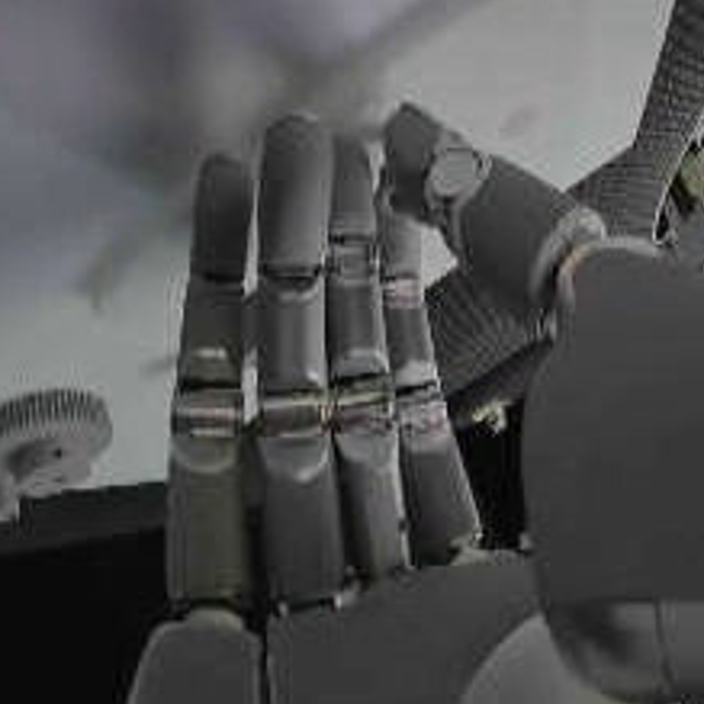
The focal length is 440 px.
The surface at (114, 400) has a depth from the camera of 19.6 cm.
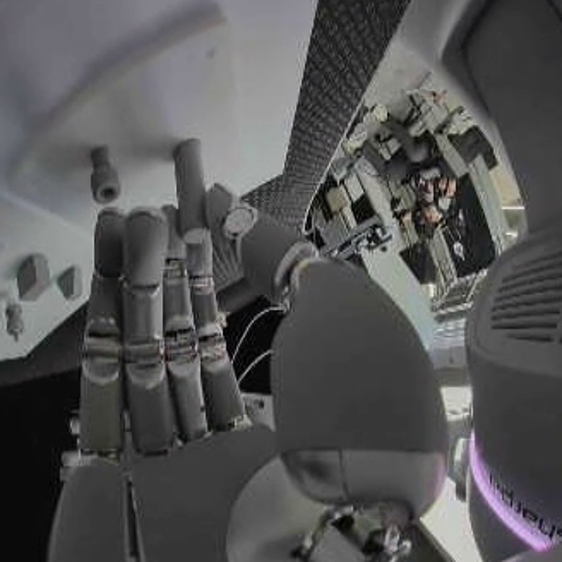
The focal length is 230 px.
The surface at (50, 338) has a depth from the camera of 19.5 cm.
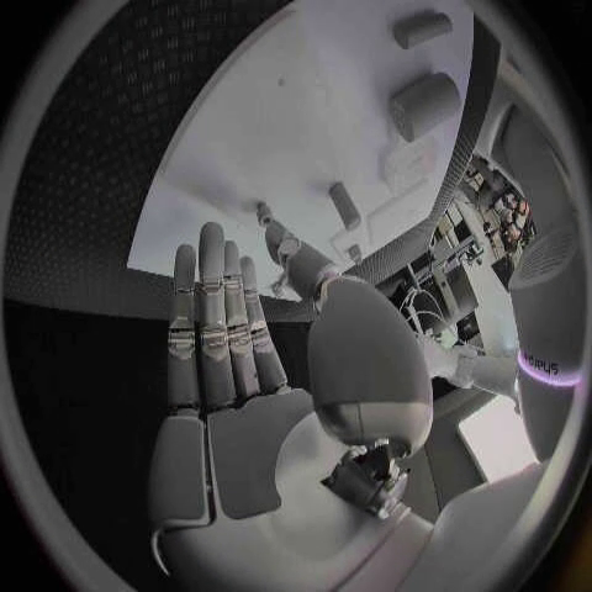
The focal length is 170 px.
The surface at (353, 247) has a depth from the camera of 27.5 cm.
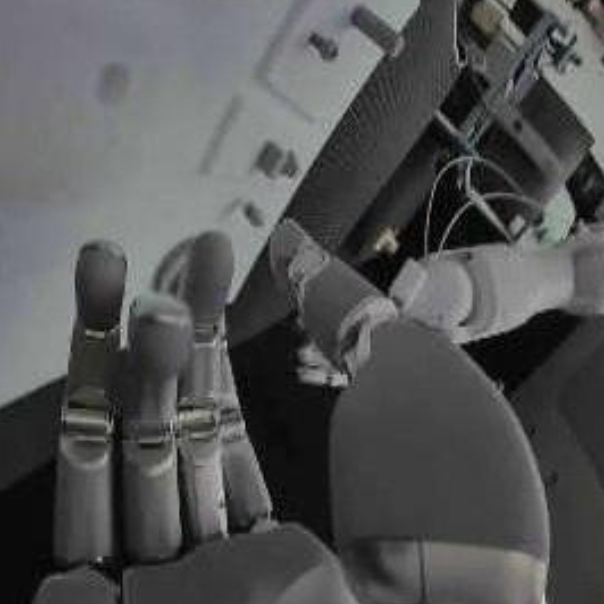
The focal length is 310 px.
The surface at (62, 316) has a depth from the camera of 16.7 cm.
